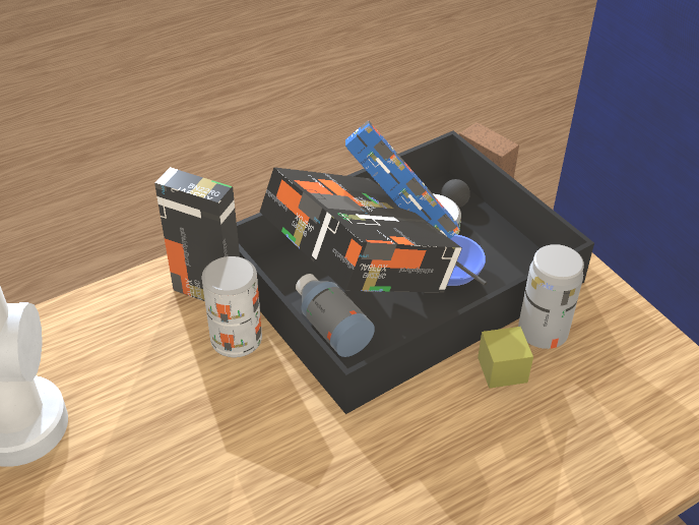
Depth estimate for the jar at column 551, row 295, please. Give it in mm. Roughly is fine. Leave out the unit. 1141
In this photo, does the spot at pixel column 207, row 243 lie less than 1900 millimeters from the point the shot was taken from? Yep.
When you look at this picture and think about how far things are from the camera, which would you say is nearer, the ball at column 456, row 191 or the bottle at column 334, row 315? bottle
